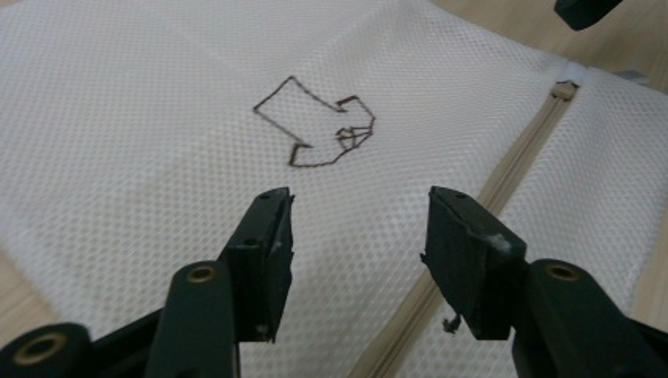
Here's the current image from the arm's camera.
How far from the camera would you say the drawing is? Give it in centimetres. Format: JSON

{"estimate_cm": 19.1}

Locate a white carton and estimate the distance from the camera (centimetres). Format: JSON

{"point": null, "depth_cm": null}

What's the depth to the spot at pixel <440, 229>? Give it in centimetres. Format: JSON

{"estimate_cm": 9.2}

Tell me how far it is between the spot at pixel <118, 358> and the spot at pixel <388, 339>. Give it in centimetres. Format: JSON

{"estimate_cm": 9.7}

